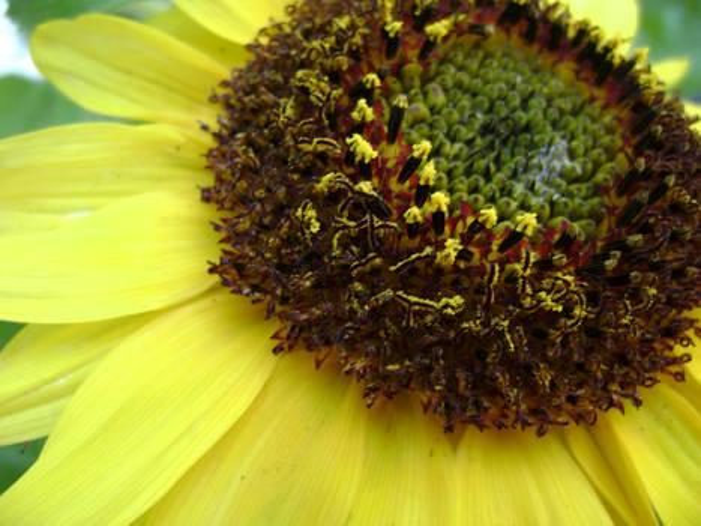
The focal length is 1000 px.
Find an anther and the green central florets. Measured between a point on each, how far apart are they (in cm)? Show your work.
Anther: at (397, 117), depth ≈ 16.8 cm
Green central florets: at (512, 134), depth ≈ 17.5 cm
Difference across the image ≈ 2.1 cm
Depth difference = 17.5 − 16.8 = 0.7 cm
Distance = √(difference across the image² + depth difference²) = √(2.1² + 0.7²) = 2.2 cm
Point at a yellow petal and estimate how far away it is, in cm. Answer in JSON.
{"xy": [126, 69], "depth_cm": 18.2}
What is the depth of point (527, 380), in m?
0.154
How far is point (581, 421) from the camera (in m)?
0.159
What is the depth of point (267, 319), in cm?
15.5
